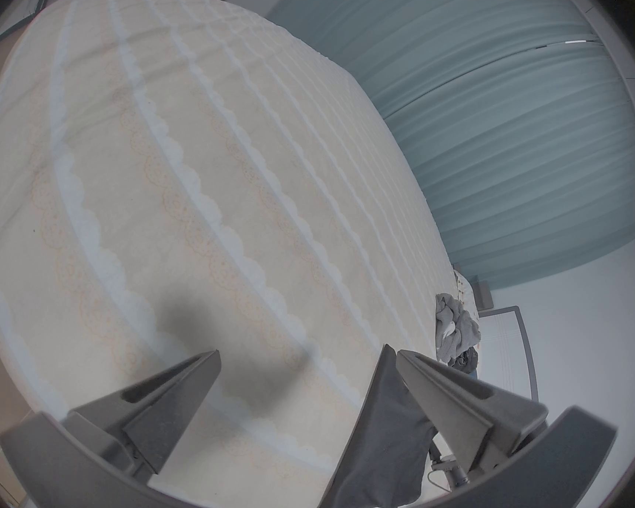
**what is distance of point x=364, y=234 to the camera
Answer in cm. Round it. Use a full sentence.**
Relative to the camera, point x=364, y=234 sits at a depth of 29cm.

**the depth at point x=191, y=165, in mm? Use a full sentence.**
The camera is separated from point x=191, y=165 by 123mm.

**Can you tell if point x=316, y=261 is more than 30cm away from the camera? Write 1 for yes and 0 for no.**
0

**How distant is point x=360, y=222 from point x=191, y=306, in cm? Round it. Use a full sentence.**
Measured in 3D, the distance from point x=191, y=306 to point x=360, y=222 is 25cm.

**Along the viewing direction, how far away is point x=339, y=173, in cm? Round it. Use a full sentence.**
The distance from the camera to point x=339, y=173 is 29cm.

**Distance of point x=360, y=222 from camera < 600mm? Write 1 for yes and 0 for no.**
1

